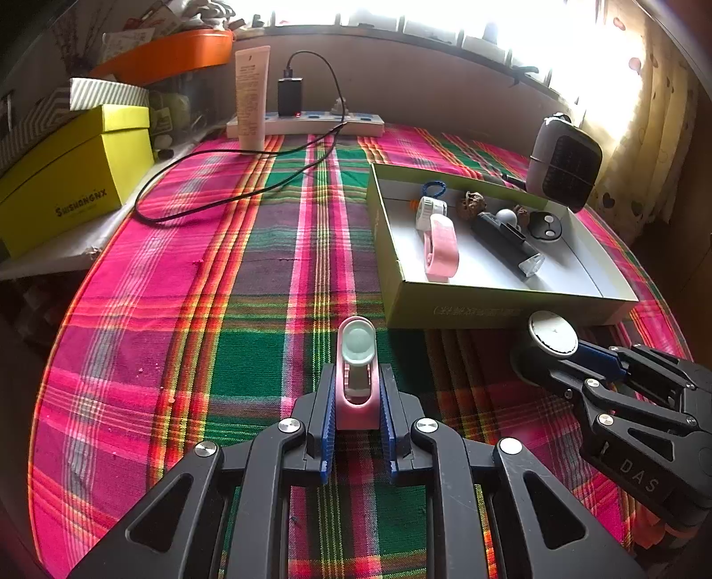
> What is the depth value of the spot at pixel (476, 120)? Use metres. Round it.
0.50 metres
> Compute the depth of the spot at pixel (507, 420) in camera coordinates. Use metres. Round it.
0.12 metres
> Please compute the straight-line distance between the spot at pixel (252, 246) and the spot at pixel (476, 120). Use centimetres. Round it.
63 centimetres
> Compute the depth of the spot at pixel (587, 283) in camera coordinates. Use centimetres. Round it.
20 centimetres
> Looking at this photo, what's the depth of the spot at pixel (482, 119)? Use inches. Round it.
20 inches
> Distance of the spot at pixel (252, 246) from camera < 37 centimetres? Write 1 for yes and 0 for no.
1
